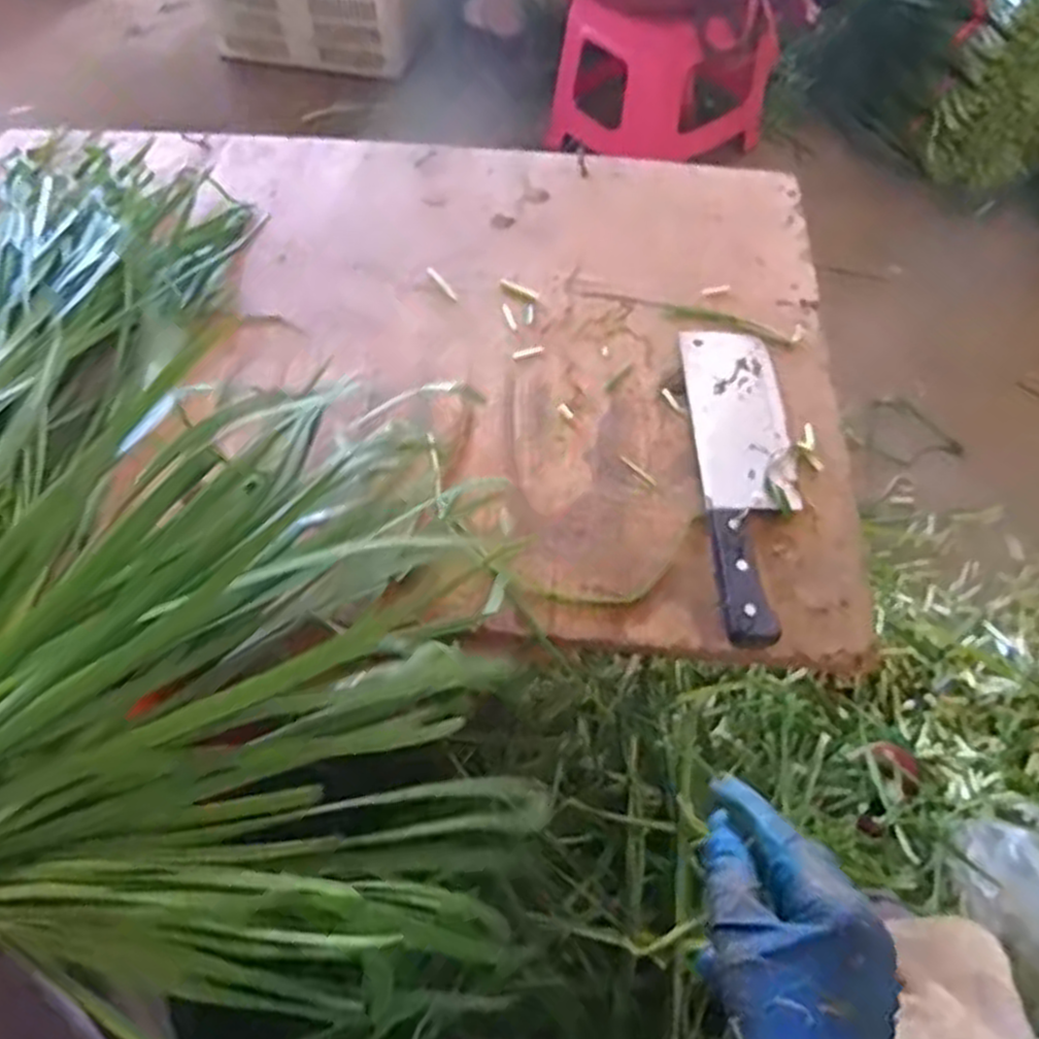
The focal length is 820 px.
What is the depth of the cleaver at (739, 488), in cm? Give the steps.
Edges: (723, 331), (772, 645)
Actual size: about 22.1 cm
Size in pixels = sqrt((772 - 723)^2 + (645 - 331)^2) = 318 px
Distance = focal length * actual size / size in pixels = 820 * 22.1 / 318 = 57.0 cm
